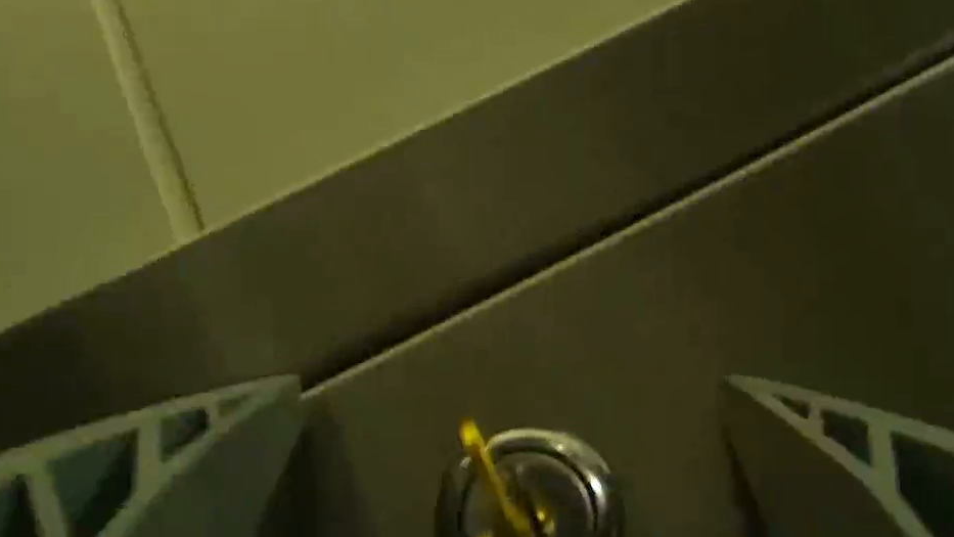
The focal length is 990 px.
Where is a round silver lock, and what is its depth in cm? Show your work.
Location: (557, 479)
Edge pixels: (436, 524), (623, 524)
Apparent size = 623 - 436 = 187 px
Real size ≈ 2.2 cm
Distance = focal length * real size / apparent size = 990 * 2.2 / 187 = 11.6 cm
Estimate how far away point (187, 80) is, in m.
0.15
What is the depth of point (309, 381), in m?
0.13
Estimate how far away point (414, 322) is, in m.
0.13
